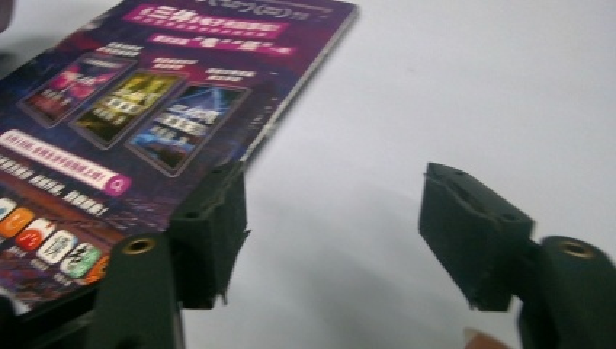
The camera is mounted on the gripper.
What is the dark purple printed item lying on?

It is lying on a plain white surface.

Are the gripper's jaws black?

Yes, they are black.

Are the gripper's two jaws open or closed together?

The jaws are open, with a gap between them.

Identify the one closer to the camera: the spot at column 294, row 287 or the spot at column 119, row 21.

The spot at column 294, row 287.

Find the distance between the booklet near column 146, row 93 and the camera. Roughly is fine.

193 mm.

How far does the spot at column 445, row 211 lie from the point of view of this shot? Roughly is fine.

84 mm.

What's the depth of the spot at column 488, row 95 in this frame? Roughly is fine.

181 mm.

